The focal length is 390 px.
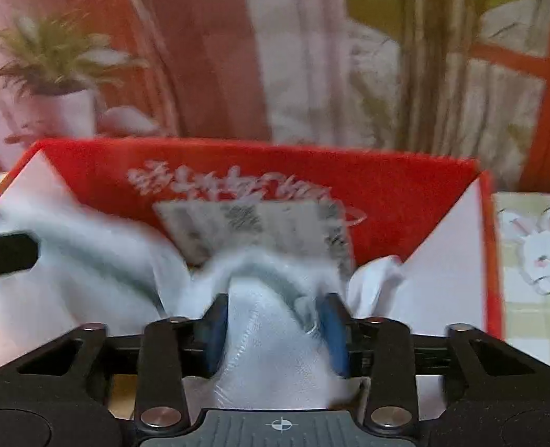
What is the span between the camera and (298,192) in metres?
0.21

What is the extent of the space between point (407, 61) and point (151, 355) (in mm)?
333

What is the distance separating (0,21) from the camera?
0.41 m

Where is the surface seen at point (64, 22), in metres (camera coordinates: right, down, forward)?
(-0.262, -0.246, 0.394)

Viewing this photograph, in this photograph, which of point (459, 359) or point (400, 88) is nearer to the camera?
point (459, 359)

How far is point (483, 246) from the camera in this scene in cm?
14.6

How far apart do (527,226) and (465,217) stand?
17.8 cm

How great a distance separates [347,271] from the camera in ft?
0.82

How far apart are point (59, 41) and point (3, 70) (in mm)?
177

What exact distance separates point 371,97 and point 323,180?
20.3 cm

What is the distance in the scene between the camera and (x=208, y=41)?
375 millimetres

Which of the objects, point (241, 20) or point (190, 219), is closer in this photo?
point (190, 219)

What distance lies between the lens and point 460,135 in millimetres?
353

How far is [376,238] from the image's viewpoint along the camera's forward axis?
22.3cm

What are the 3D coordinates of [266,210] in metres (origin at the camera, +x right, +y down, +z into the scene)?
(-0.005, -0.007, 0.232)

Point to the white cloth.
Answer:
[264,342]

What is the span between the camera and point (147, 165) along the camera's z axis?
236mm

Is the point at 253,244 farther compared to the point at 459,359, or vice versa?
the point at 253,244
